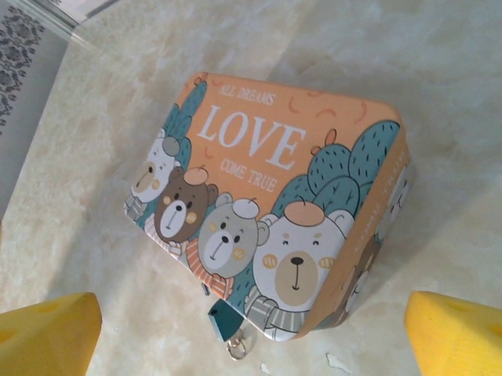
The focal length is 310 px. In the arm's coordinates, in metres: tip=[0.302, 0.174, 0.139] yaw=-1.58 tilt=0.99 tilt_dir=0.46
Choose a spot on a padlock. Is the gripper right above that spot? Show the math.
Padlock: at (225, 319)
Spot straight below the gripper: (369, 312)
Offset right in the image: about -0.091 m
Offset up in the image: about -0.004 m
Image right, in the arm's axes = (cos(yaw), sin(yaw)) = (cos(-1.58), sin(-1.58)) = (-0.009, -1.000)
Image up, in the arm's axes = (-sin(yaw), cos(yaw)) = (1.000, -0.009)
Move = offset right * image right + offset up * image up = -0.091 * (-0.009, -1.000) + (-0.004) * (1.000, -0.009) = (-0.003, 0.091) m
New position = tip + move = (0.302, 0.174) + (-0.003, 0.091) = (0.299, 0.265) m
Distance to move = sqrt((-0.003)^2 + 0.091^2) = 0.091 m
Lined up (within 0.02 m)? 0.091 >= 0.02, so no
